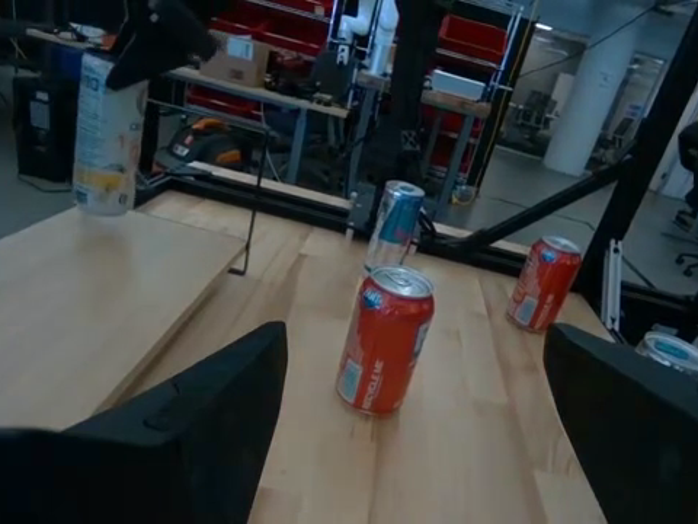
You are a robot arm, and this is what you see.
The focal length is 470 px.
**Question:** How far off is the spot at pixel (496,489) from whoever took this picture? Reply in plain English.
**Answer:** The spot at pixel (496,489) sits 367 millimeters from the camera.

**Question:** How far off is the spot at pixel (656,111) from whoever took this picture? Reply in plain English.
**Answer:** The spot at pixel (656,111) sits 676 millimeters from the camera.

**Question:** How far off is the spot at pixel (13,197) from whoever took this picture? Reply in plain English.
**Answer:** The spot at pixel (13,197) sits 2768 millimeters from the camera.

